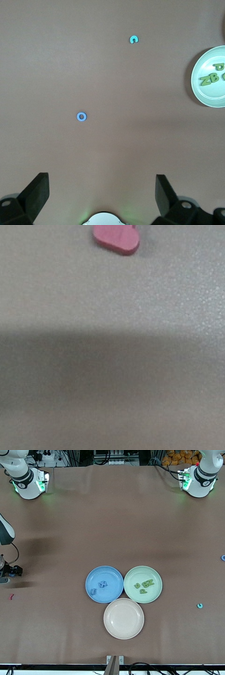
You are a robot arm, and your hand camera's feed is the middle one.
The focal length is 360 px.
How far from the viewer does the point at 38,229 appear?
5.58 inches

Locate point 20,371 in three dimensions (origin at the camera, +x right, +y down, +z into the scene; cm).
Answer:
(-3.5, 1.4, 14.3)

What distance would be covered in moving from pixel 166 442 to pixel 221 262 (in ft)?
0.243

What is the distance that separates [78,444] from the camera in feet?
0.466

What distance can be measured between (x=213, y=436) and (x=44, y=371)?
0.235ft

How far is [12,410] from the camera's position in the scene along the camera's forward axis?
0.472 ft

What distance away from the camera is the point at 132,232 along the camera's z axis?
133mm

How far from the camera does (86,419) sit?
0.142 meters

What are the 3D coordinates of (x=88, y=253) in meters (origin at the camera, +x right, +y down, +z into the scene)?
(-0.009, -0.032, 0.141)

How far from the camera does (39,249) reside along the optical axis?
142mm

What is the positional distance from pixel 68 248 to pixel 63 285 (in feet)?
0.046

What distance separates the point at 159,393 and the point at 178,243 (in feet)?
0.190

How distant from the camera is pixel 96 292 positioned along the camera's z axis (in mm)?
140

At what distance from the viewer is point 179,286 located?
13.8 cm

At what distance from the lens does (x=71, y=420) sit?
0.466 feet

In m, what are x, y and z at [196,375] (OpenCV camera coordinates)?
(0.033, 0.015, 0.138)

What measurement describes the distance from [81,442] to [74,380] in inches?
1.00
